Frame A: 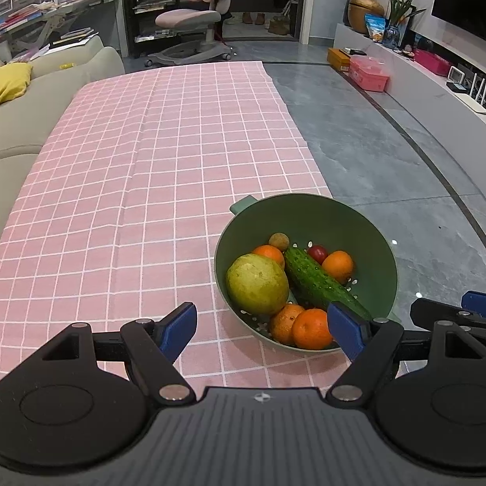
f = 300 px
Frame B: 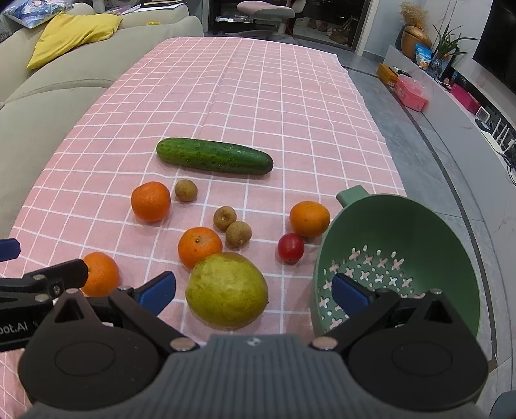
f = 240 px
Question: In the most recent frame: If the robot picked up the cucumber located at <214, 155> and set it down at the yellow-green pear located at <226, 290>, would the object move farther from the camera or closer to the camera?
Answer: closer

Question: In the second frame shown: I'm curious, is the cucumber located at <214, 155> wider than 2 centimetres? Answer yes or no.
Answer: yes

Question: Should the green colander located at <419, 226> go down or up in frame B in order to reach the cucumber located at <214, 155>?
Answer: up

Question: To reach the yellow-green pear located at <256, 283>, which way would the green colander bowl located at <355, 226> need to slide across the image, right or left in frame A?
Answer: left

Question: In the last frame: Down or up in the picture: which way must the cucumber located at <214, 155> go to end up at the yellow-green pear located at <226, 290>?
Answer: down

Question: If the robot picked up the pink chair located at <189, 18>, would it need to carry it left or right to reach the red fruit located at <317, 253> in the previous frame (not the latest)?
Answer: right

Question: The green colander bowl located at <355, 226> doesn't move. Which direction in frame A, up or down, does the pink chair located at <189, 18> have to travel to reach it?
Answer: down

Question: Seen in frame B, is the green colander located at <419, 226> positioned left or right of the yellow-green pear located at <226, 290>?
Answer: right

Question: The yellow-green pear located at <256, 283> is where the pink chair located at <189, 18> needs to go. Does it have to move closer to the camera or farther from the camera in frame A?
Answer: closer

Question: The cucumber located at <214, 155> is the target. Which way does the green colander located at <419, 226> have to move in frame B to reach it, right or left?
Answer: left

